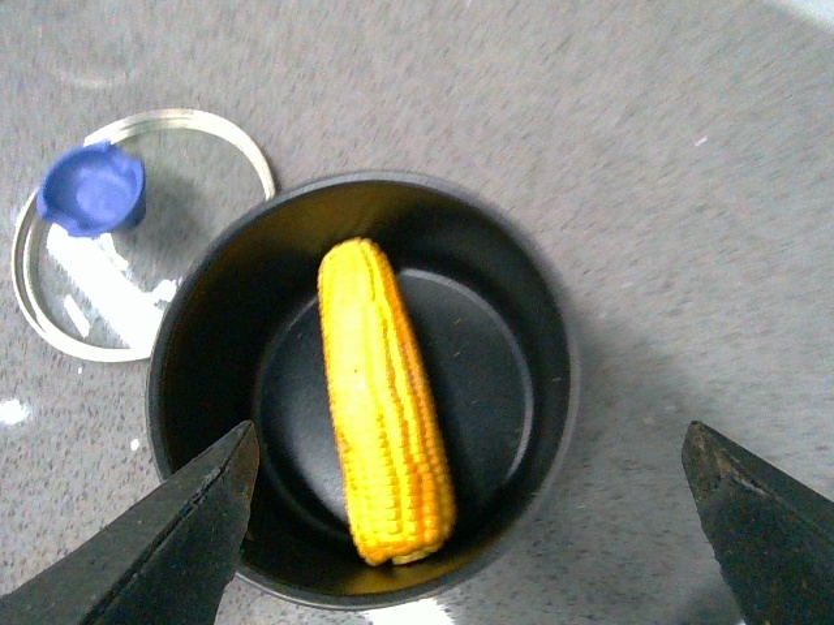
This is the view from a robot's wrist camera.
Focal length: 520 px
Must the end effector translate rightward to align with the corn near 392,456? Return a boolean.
false
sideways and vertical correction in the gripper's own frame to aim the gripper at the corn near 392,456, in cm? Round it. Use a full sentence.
To line the gripper up with the corn near 392,456 in its own frame, it should move 2 centimeters left and 9 centimeters down.
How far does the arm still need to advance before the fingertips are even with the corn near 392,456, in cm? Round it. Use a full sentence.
The gripper's remaining advance to be level with the corn near 392,456 is 8 centimeters.
